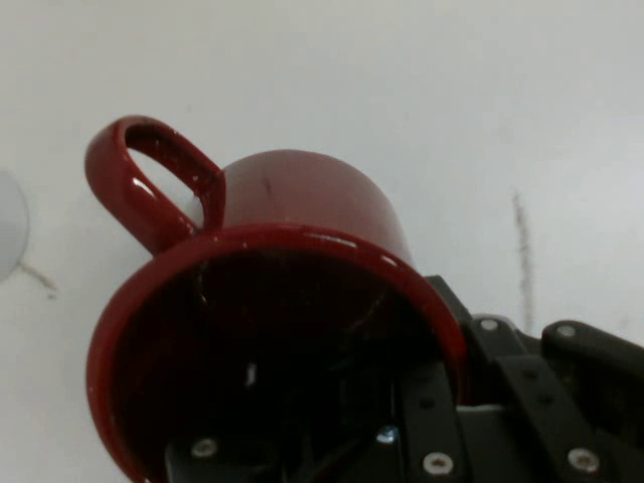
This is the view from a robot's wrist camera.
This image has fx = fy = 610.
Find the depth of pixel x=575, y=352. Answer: ~14.0 cm
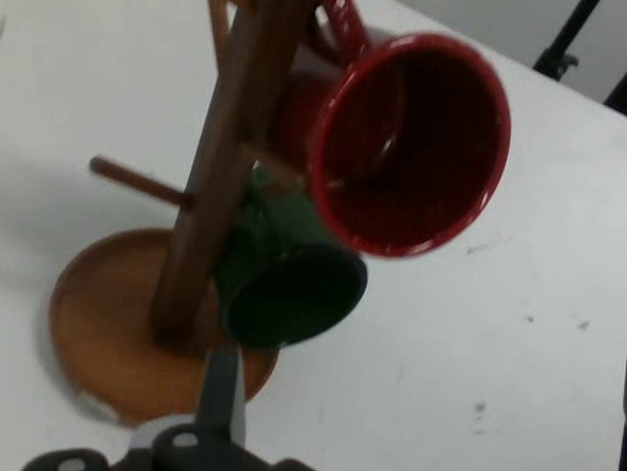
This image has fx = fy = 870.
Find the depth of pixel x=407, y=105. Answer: ~45.5 cm
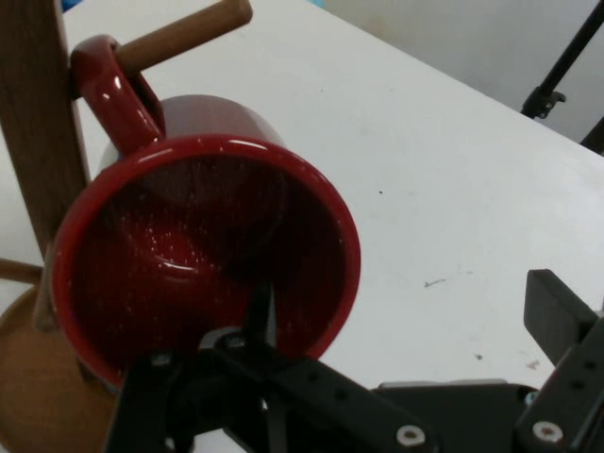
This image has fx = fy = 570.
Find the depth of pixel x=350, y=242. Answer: ~19.8 cm
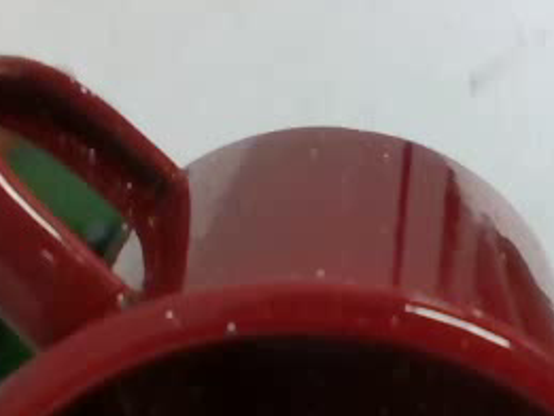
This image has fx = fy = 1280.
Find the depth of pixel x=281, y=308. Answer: ~12.8 cm
